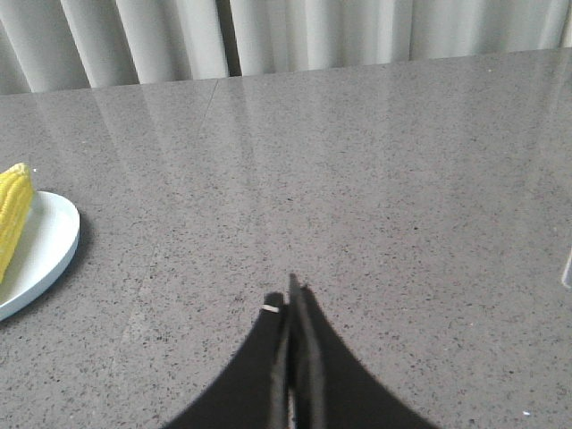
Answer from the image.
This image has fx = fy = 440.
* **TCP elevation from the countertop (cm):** 16.6
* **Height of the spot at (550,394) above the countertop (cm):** 0.0
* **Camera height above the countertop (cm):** 26.1
